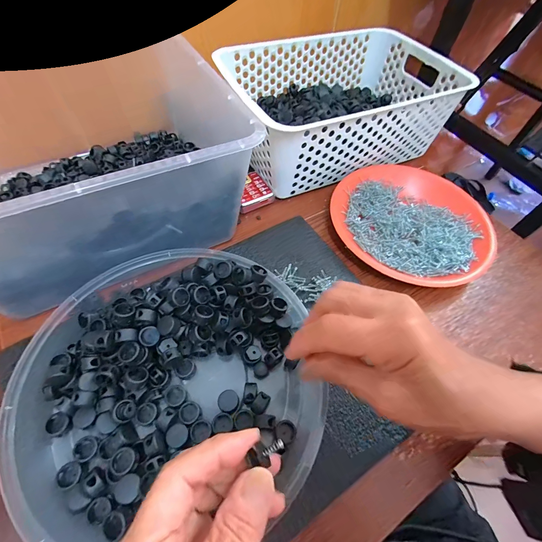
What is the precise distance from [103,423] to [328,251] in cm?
27.1

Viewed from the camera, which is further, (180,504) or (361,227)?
(361,227)

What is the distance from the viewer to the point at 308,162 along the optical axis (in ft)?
1.154

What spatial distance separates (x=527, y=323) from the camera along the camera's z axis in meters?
0.324

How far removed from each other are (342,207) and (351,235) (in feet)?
0.147

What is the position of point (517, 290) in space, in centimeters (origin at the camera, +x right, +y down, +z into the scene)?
(29.6, 2.3, 34.7)

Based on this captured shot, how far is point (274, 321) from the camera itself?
267mm

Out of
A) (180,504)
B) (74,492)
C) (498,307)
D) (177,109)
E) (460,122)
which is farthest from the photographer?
(460,122)

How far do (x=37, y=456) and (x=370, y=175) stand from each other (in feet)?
1.473

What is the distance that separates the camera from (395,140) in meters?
0.388

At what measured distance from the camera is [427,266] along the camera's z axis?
326mm

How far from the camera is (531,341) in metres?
0.311

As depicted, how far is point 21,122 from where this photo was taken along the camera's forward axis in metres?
0.403

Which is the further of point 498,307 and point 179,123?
point 179,123

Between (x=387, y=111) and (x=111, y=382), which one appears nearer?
(x=111, y=382)

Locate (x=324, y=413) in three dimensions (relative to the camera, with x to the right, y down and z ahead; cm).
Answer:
(4.5, 12.1, 24.6)

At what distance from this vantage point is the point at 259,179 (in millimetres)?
392

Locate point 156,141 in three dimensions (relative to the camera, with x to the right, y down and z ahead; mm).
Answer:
(-175, -197, 440)

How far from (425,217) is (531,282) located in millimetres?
144

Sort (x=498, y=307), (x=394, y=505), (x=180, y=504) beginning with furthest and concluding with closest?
(x=498, y=307), (x=394, y=505), (x=180, y=504)

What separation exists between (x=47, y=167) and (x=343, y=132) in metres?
0.392

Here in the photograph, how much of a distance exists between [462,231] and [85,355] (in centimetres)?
41.3

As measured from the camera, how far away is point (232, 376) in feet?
0.875
